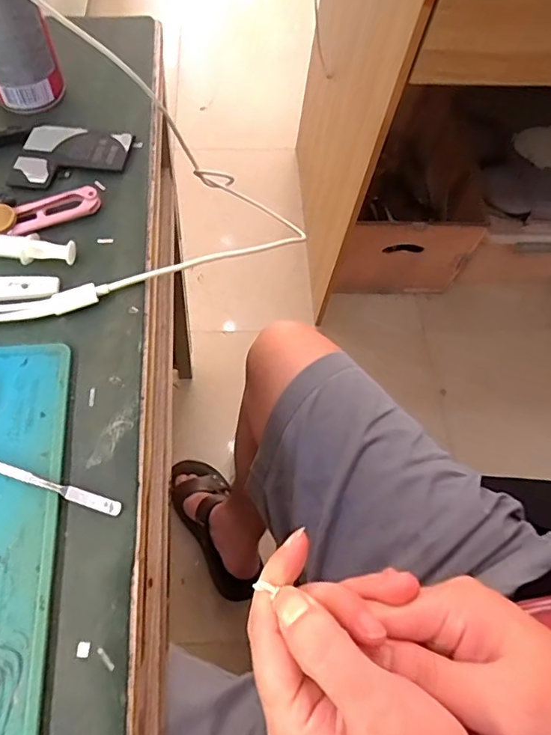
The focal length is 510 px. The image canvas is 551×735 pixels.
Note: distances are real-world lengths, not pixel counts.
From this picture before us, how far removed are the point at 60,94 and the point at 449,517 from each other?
482mm

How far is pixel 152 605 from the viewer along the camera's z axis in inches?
14.71

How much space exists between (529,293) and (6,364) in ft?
4.01

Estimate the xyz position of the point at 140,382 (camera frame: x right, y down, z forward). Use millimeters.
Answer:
(-76, 7, 277)

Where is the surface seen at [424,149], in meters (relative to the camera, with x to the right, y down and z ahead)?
(0.361, -0.542, 1.230)

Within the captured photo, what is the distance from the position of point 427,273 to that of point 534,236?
223 millimetres

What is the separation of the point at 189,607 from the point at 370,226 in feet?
2.56

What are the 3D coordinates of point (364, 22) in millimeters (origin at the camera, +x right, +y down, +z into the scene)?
(146, -570, 790)

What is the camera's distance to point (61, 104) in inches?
13.94

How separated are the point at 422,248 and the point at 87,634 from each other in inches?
39.68

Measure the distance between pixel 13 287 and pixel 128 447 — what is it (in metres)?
0.12

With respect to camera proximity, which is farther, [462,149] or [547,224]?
[462,149]

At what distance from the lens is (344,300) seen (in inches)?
47.53

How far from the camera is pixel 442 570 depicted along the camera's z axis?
0.47m

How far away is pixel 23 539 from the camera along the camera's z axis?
23.9 cm

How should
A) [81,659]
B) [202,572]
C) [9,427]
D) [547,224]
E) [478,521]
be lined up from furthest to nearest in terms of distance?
[547,224]
[202,572]
[478,521]
[9,427]
[81,659]

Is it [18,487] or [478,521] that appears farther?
[478,521]

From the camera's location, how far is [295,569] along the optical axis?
0.25m

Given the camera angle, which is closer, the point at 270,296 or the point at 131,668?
the point at 131,668

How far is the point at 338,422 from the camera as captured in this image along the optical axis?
0.52 metres

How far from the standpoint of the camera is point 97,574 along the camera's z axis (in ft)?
0.78

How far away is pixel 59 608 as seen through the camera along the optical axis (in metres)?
0.23

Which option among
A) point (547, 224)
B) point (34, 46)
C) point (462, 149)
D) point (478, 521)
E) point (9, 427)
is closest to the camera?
point (9, 427)
